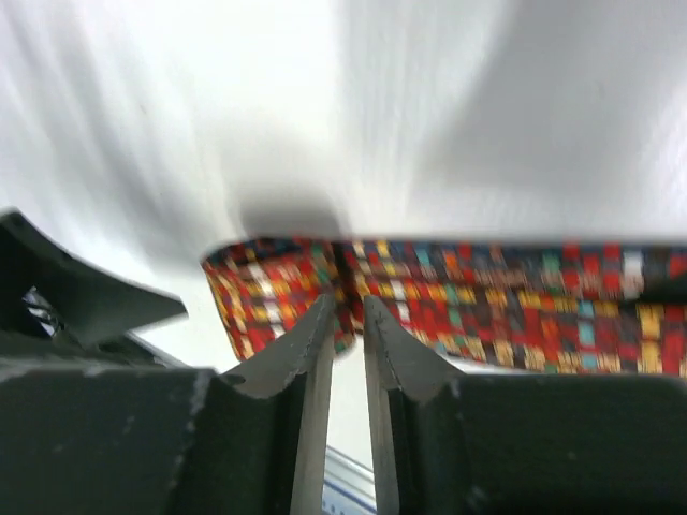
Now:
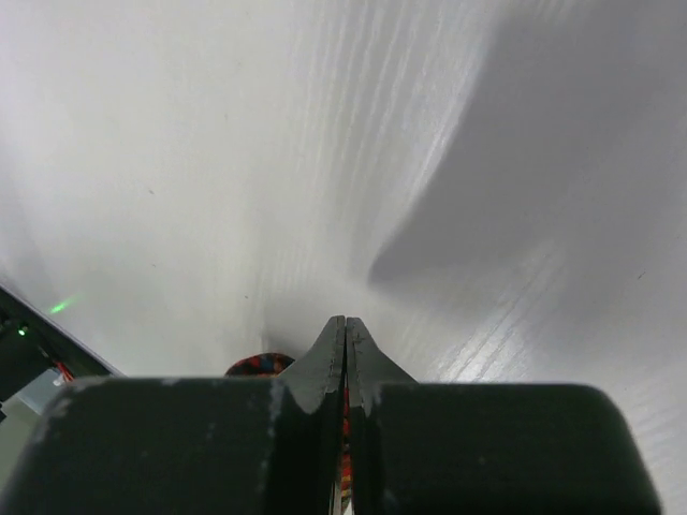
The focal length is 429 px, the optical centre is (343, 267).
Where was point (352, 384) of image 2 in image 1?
on the gripper
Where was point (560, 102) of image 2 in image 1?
out of view
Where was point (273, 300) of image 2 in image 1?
[252, 207]
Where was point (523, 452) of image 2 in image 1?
on the gripper
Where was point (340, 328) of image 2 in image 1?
on the gripper
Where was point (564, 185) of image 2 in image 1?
out of view
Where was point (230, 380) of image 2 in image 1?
on the gripper
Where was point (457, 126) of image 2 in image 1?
out of view
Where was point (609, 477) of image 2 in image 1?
on the gripper
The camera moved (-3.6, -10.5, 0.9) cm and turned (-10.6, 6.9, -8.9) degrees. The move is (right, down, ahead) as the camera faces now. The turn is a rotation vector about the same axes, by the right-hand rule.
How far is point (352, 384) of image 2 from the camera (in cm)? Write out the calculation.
In image 1: it moves with the camera, so can't triangulate
Estimated depth ≈ 8.9 cm
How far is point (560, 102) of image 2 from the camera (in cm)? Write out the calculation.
In image 1: out of view, so can't triangulate
Estimated depth ≈ 10.6 cm
